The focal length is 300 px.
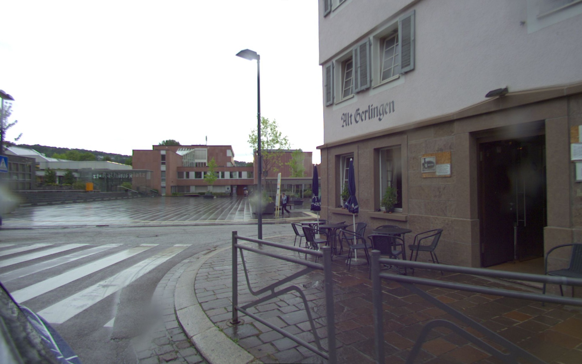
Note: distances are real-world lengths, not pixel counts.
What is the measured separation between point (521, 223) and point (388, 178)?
2.60m

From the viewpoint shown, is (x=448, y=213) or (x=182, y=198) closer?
(x=448, y=213)

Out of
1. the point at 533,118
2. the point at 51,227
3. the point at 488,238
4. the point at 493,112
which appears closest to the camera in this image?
the point at 533,118

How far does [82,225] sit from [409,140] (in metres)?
16.7

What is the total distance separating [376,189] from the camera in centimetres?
716

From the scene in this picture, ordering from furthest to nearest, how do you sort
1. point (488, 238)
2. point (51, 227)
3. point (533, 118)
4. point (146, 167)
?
point (146, 167)
point (51, 227)
point (488, 238)
point (533, 118)

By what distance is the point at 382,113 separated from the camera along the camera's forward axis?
6.95 metres

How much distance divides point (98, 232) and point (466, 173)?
14.4 m

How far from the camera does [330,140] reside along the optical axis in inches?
346

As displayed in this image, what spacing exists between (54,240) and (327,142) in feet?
33.0

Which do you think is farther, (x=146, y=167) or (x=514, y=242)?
(x=146, y=167)

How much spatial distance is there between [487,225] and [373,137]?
115 inches

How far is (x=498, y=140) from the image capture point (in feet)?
15.9

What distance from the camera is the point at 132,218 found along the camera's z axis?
66.0 ft

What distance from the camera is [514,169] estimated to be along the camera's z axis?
18.8 feet

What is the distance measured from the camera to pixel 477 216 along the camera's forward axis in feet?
16.6

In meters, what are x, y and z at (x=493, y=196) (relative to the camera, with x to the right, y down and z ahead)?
(3.57, 0.27, 5.22)

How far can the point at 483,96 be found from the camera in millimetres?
4937

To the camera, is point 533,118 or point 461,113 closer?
point 533,118

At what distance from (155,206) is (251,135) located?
4783 centimetres

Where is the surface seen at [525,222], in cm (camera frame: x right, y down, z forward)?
(453, 76, 574)

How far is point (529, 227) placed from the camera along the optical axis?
5.50m

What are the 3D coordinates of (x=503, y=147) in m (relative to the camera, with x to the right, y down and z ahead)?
(3.91, -0.59, 5.46)
